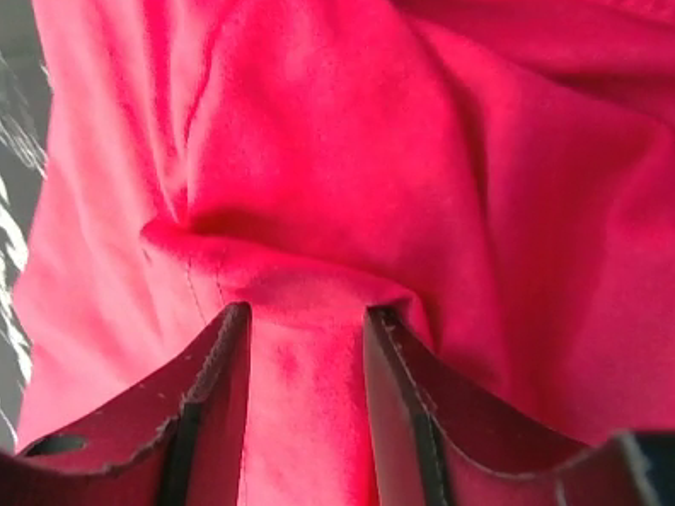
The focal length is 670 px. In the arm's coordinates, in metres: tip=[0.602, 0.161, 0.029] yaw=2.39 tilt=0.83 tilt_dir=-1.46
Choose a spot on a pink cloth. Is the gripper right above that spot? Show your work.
Pink cloth: pixel (582, 155)
Where the gripper would land: (305, 317)
Error right in the image ≈ 0.050 m
Error up in the image ≈ 0.041 m
Image right, in the arm's axes = (cos(yaw), sin(yaw)) = (cos(2.39), sin(2.39)) = (-0.731, 0.683)
Image up, in the arm's axes = (-sin(yaw), cos(yaw)) = (-0.683, -0.731)
Move = error right * image right + error up * image up = 0.050 * (-0.731, 0.683) + 0.041 * (-0.683, -0.731) = (-0.065, 0.004) m
New position = tip + move = (0.602, 0.161) + (-0.065, 0.004) = (0.537, 0.165) m
Length of the move = sqrt((-0.065)^2 + 0.004^2) = 0.065 m
Lined up (within 0.02 m)? 0.065 >= 0.02, so no
